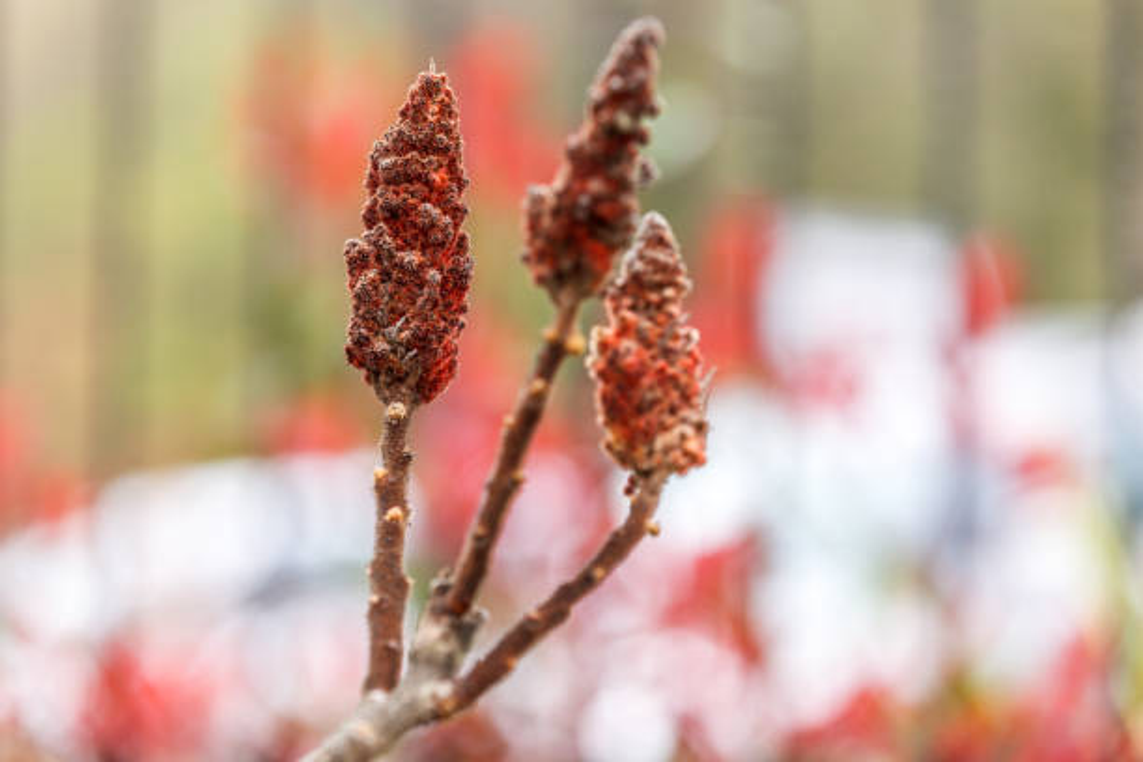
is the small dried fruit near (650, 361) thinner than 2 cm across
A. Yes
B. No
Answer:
B.
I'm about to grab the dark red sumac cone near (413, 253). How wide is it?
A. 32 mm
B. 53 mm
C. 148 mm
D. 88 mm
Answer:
B.
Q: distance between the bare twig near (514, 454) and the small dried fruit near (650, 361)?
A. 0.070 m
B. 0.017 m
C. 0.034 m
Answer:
A.
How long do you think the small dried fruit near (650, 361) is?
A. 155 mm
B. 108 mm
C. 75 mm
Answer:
B.
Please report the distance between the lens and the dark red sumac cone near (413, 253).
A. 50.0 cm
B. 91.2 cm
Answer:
B.
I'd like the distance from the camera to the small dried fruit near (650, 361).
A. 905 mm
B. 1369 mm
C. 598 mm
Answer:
A.
